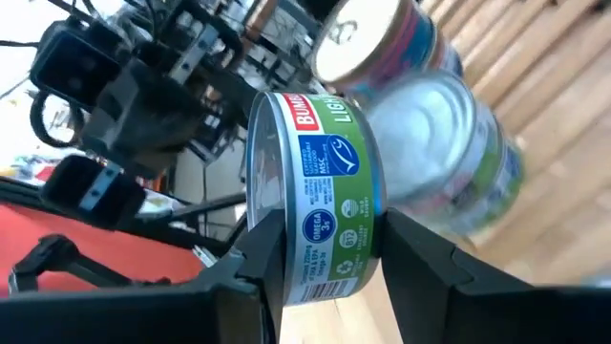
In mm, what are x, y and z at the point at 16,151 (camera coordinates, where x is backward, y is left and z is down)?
(-2593, 2395, -173)

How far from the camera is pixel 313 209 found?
3.55 inches

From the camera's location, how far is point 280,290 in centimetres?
8.4

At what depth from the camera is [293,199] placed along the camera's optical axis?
0.089 m

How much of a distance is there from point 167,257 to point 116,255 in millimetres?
370

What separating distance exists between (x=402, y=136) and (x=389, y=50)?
0.060 meters

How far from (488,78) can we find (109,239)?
2715mm

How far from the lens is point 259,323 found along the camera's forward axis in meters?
0.062

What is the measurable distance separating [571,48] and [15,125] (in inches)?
151.24

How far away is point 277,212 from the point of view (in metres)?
0.100

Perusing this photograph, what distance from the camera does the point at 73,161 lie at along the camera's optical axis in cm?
23.3

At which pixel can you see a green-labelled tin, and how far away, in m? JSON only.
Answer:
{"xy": [320, 234], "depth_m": 0.092}

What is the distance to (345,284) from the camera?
0.105 meters

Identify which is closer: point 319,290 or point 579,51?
point 319,290

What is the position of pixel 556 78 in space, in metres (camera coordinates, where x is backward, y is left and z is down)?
(-0.183, -0.151, -0.055)

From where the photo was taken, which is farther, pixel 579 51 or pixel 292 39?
pixel 292 39

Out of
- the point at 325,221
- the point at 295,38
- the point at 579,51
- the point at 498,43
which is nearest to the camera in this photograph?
the point at 325,221

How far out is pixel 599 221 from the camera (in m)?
0.148
